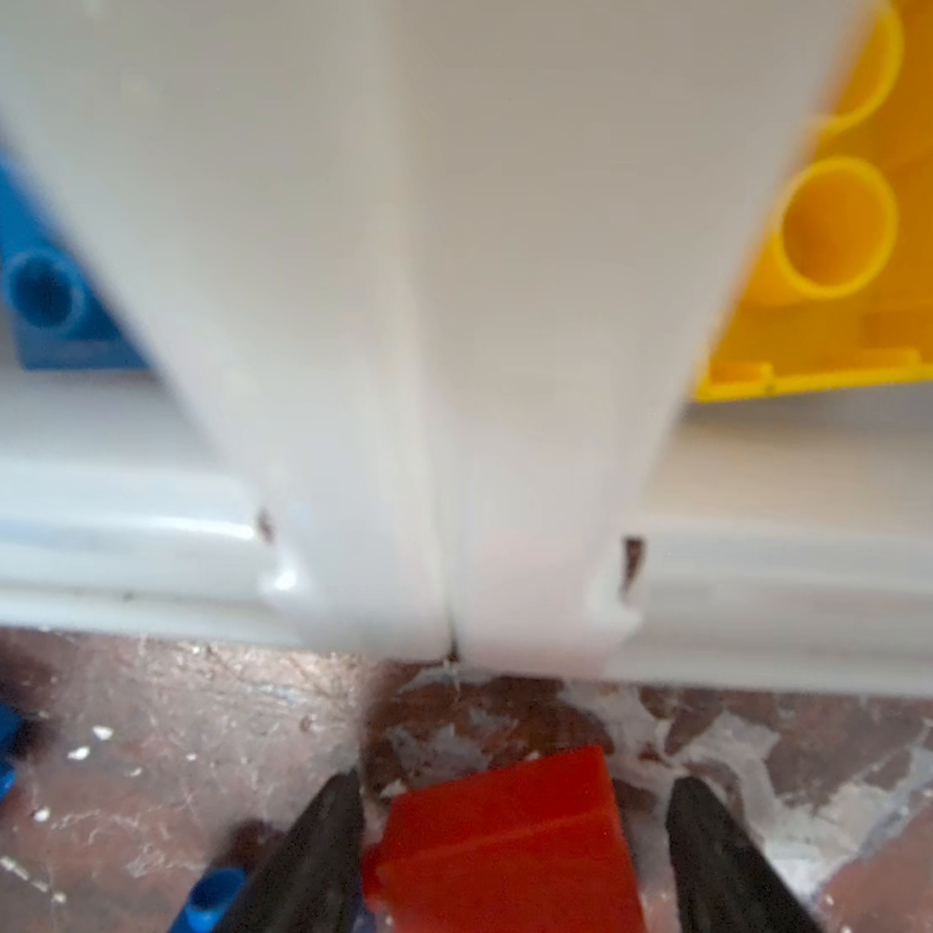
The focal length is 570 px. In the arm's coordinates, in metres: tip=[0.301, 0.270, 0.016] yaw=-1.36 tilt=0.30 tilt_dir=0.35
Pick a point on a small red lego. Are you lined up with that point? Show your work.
Small red lego: at (508, 876)
Going straight down, the gripper lands at: (502, 797)
Offset right in the picture: about 0.002 m
Offset up in the picture: about -0.005 m
Picture right, in the arm's axes = (cos(yaw), sin(yaw)) = (cos(-1.36), sin(-1.36)) = (0.209, -0.978)
Picture up, in the arm's axes = (-sin(yaw), cos(yaw)) = (0.978, 0.209)
Move = offset right * picture right + offset up * picture up = 0.002 * (0.209, -0.978) + (-0.005) * (0.978, 0.209) = (-0.004, -0.003) m
New position = tip + move = (0.301, 0.270) + (-0.004, -0.003) = (0.297, 0.267) m
Length of the move = sqrt((-0.004)^2 + (-0.003)^2) = 0.005 m
Lined up (within 0.02 m)? 0.005 < 0.02, so yes
